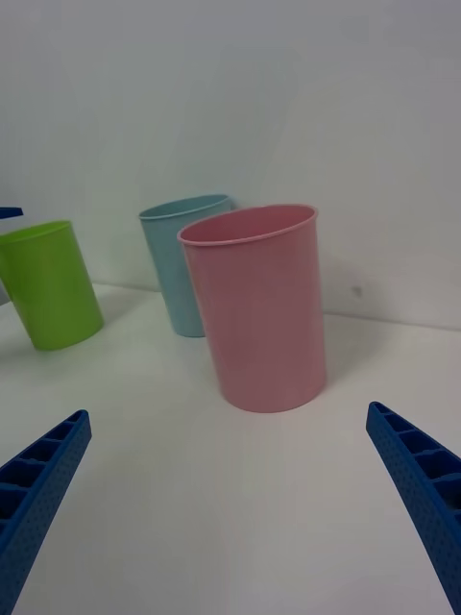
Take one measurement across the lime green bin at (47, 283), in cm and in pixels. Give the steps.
Real span ≈ 26.0 cm
Opposite edges: (27, 227), (67, 346)
Span in the image = √((67 − 27)² + (346 − 227)²) = 126 px
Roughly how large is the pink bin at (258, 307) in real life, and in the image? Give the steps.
Real span ≈ 26.5 cm
Opposite edges: (246, 208), (258, 412)
Span in the image = √((258 − 246)² + (412 − 208)²) = 204 px
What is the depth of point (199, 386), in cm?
53.7
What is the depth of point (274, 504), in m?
0.35
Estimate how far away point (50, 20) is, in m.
0.67
